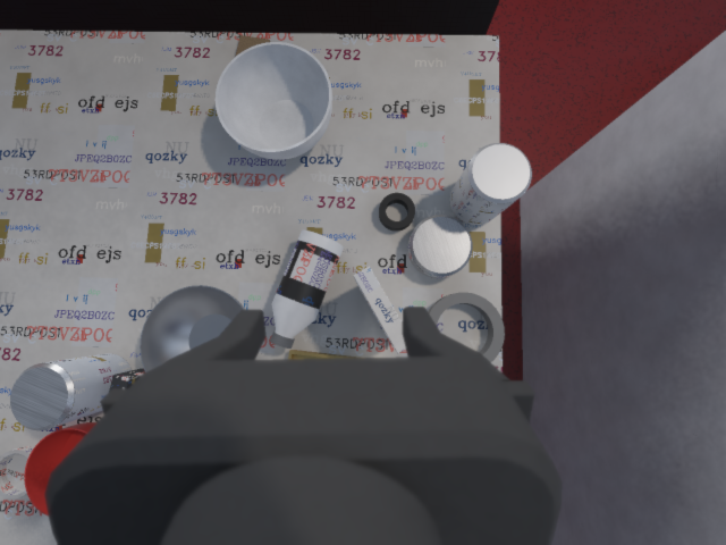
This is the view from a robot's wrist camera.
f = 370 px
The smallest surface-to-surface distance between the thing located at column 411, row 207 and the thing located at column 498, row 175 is 5.3 cm.
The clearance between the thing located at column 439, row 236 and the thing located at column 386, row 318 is 6.2 cm.
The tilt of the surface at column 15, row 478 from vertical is 89°.
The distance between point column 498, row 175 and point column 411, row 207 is 12.9 cm.
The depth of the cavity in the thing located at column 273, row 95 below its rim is 7.3 cm.
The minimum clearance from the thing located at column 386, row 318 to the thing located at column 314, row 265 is 3.5 cm.
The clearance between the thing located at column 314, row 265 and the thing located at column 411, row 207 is 6.7 cm.
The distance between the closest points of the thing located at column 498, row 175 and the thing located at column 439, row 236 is 1.2 cm.
